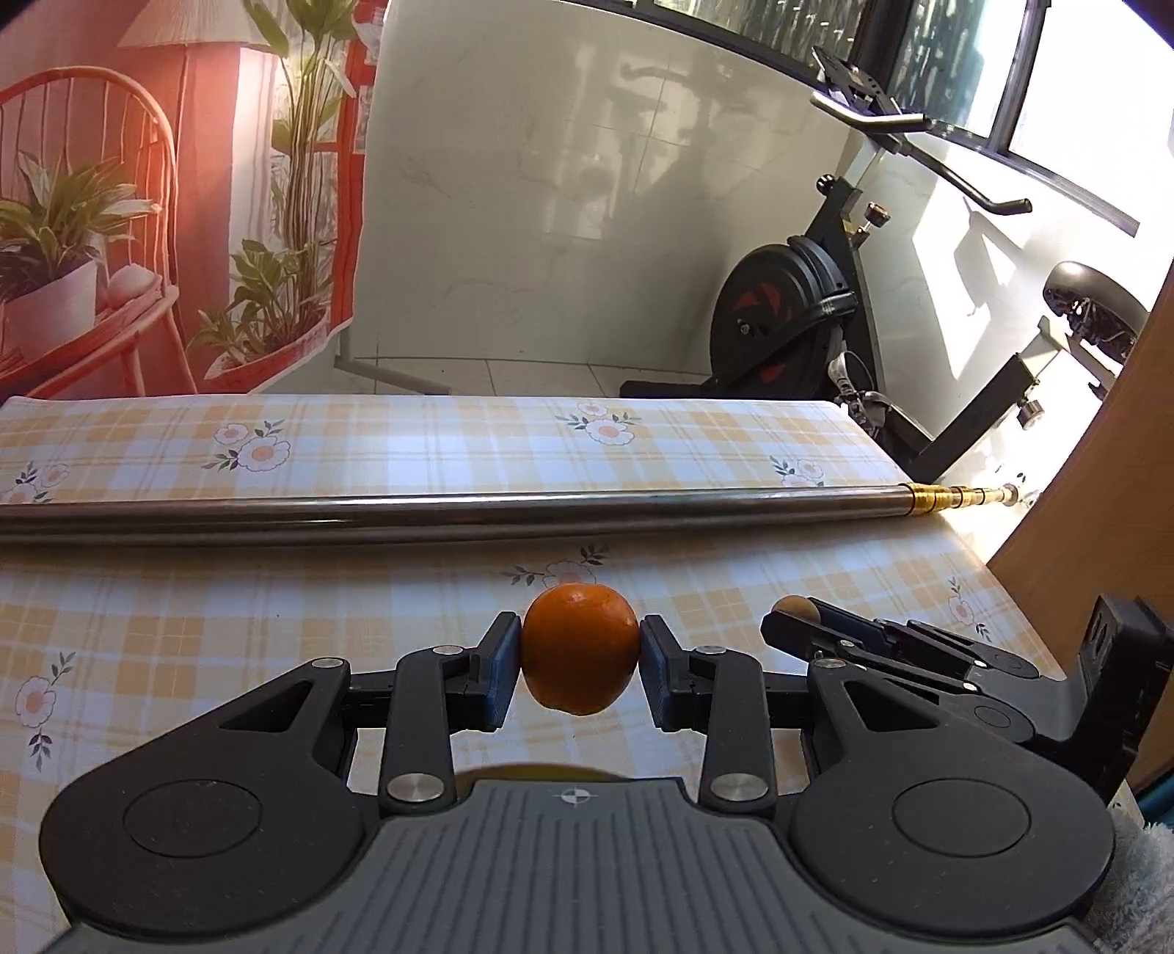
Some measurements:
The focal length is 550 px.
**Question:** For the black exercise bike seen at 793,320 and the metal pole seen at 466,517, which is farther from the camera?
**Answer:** black exercise bike

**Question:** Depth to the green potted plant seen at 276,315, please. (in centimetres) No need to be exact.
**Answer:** 83

